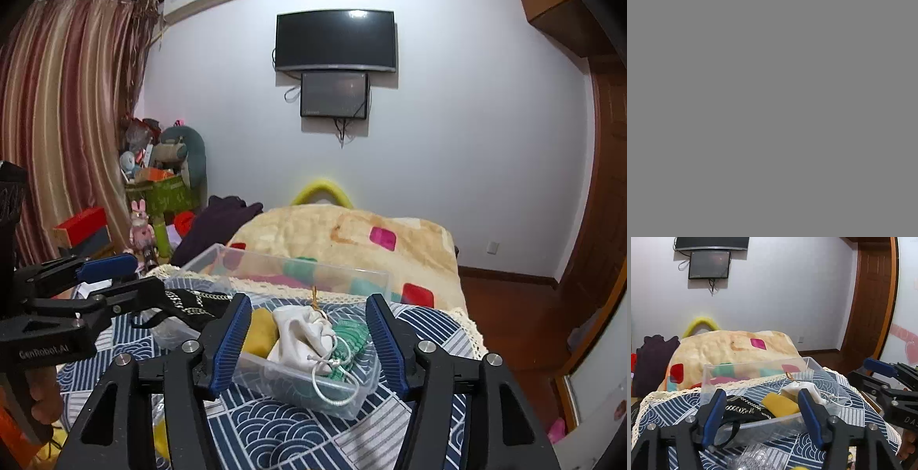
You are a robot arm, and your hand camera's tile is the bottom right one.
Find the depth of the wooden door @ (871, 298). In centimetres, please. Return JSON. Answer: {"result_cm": 160.3}
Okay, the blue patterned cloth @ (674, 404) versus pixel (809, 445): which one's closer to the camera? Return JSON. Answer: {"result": "pixel (809, 445)"}
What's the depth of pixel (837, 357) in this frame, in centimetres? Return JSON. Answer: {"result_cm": 224.5}
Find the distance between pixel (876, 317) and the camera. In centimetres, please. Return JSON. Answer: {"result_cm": 156.4}
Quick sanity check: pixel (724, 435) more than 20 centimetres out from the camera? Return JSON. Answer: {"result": false}
